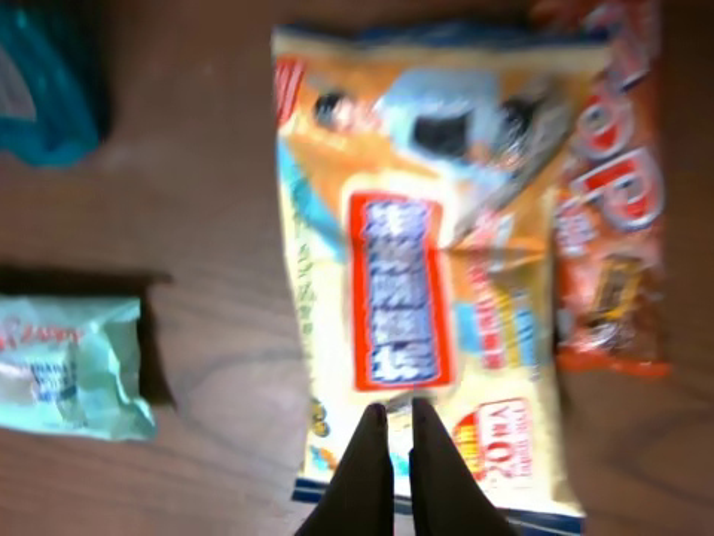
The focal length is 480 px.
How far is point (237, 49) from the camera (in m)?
0.22
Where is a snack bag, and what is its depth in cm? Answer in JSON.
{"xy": [427, 110], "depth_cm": 19.3}
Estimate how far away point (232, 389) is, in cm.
25.3
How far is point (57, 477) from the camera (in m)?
0.27
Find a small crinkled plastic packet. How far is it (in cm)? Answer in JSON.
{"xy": [24, 359], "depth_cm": 21.9}
